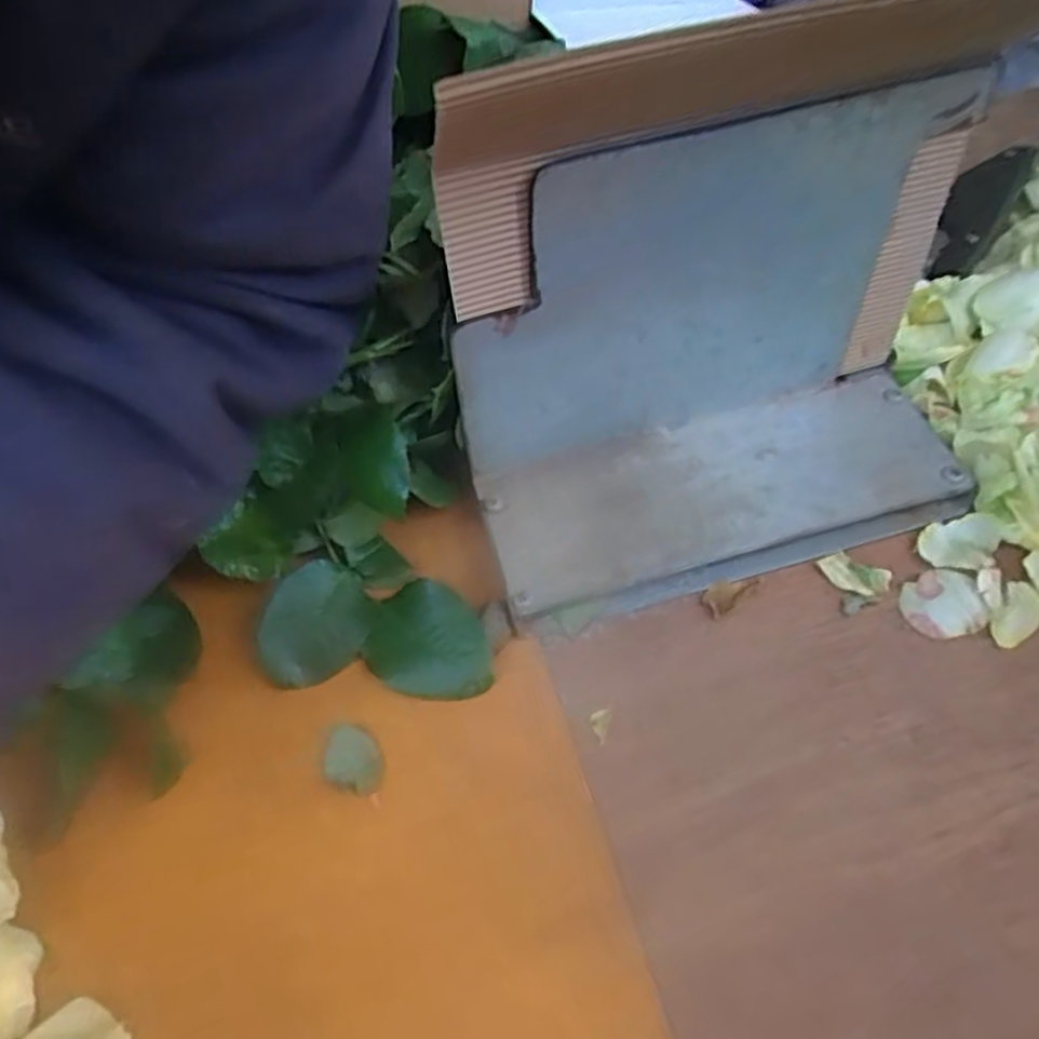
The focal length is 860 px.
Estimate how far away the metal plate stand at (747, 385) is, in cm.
35.3
